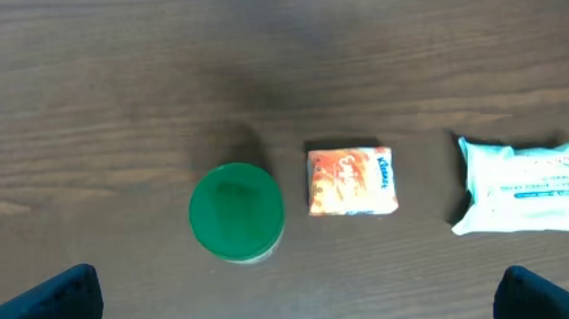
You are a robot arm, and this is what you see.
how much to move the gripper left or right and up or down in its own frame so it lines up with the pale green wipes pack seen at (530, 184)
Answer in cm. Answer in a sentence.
Aligning the claw with the pale green wipes pack seen at (530, 184) in the end effector's frame takes 20.0 centimeters right and 12.1 centimeters down.
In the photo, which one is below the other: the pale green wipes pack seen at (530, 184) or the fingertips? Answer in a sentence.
The fingertips appear below the pale green wipes pack seen at (530, 184) in the photo.
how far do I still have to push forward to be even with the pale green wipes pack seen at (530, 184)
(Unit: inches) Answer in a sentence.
The gripper's remaining advance to be level with the pale green wipes pack seen at (530, 184) is 9.3 inches.
